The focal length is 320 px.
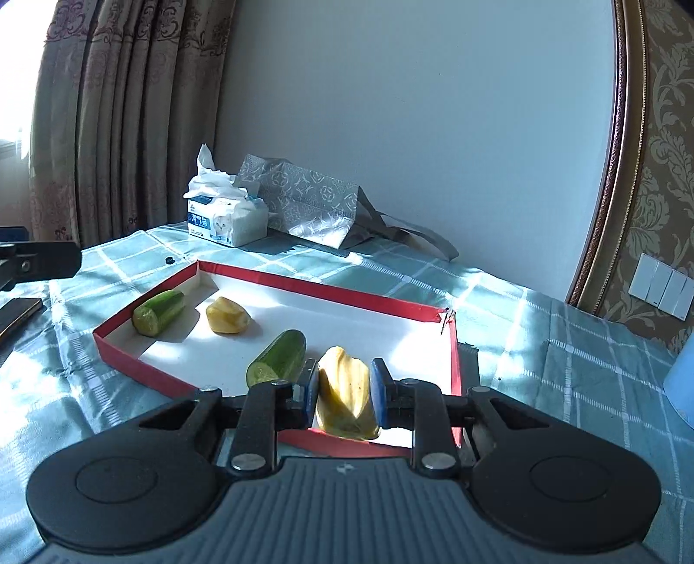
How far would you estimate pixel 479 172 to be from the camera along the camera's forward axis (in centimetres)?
66.6

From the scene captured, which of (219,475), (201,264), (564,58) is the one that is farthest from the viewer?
(564,58)

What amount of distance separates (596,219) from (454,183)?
344mm

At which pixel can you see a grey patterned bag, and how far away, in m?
(312, 204), 0.576 m

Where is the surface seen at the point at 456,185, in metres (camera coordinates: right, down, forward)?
(0.265, -0.245, 0.706)

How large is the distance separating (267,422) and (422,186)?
30.31 inches

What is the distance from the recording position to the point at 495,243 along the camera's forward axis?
2.273ft

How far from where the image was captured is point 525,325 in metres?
0.416

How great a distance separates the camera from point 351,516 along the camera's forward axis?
0.043m

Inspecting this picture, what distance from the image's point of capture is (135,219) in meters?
0.905

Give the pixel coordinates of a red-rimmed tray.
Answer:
[330,292]

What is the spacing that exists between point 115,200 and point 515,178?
114.6 centimetres

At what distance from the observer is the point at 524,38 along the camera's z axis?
47.9 cm

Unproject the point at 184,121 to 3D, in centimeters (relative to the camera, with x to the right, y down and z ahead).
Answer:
(-54.9, -57.9, 91.4)

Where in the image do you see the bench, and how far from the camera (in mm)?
(542, 338), 387 mm

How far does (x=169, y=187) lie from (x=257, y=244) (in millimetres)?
685

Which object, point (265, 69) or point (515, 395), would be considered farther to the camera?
point (265, 69)

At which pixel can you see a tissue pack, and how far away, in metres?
(226,223), 0.514 metres

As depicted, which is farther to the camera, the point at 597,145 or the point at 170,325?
the point at 597,145

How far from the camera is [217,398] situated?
84 mm

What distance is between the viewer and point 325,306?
0.370 metres
